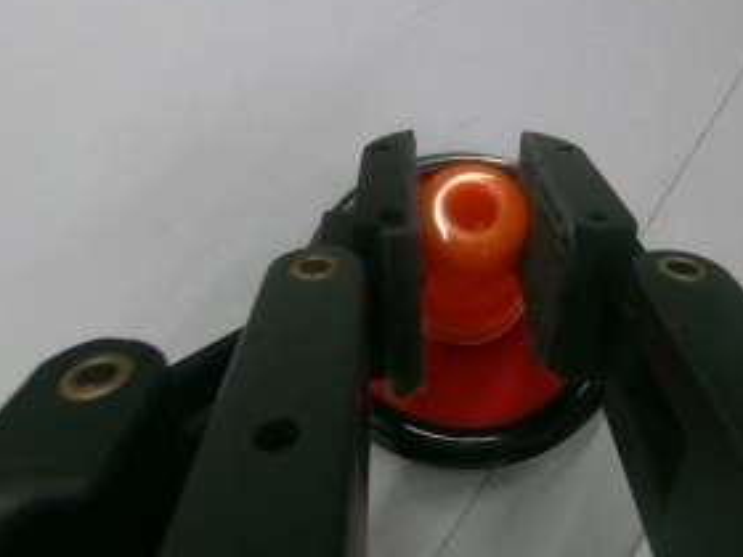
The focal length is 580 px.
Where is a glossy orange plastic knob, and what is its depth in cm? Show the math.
Position in the image: (471, 200)
Edge pixels: (473, 165), (473, 343)
Apparent size = 343 - 165 = 178 px
Real size ≈ 3.2 cm
Distance = focal length * real size / apparent size = 580 * 3.2 / 178 = 10.4 cm
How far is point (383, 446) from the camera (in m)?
0.104
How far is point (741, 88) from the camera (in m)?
0.157
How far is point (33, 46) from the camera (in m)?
0.165
